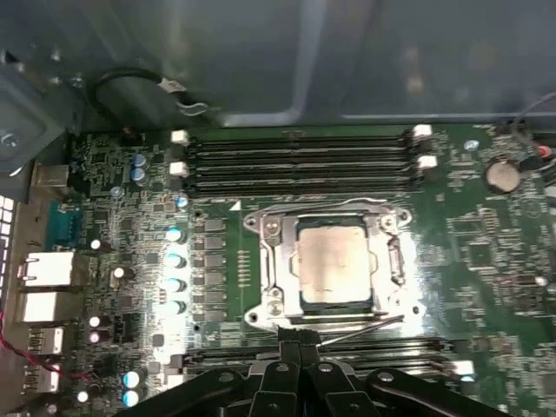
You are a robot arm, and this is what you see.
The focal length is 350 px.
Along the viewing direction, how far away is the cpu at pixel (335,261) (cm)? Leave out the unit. 20.0
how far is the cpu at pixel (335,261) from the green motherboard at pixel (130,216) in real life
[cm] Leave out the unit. 12.7
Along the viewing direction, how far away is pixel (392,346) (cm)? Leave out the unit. 19.5
